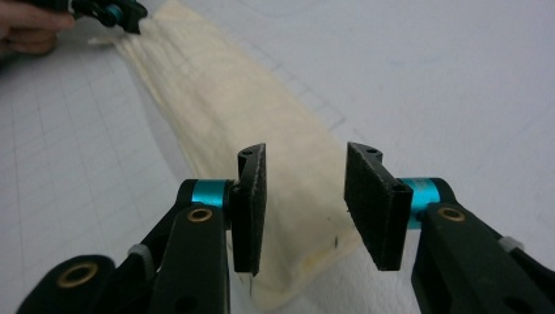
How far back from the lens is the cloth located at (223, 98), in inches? 8.3 inches
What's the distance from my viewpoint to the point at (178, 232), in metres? 0.062 metres
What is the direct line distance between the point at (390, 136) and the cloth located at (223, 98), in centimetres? 12.0 centimetres
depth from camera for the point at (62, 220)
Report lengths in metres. 0.182 metres
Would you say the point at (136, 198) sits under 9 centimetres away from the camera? nope
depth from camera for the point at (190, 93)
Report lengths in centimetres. 22.5 centimetres
